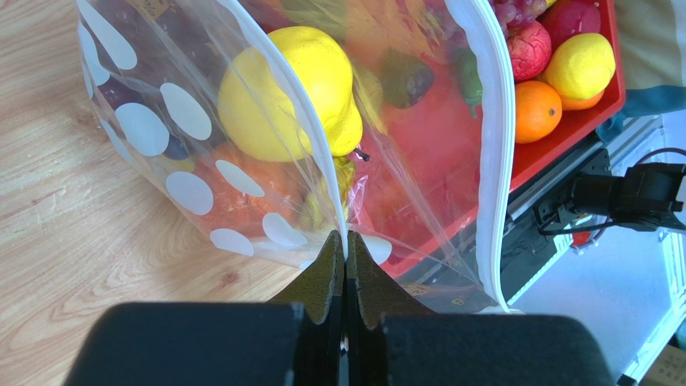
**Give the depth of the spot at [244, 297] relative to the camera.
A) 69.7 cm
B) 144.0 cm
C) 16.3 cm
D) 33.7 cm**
D)

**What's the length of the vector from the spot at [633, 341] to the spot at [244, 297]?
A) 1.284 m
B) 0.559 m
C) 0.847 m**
C)

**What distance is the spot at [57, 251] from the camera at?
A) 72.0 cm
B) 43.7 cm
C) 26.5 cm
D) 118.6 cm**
C)

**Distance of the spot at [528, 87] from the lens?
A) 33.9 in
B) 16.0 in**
B)

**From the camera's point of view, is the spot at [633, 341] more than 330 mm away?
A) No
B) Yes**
B)

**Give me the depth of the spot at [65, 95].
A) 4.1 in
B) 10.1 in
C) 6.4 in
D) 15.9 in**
B)

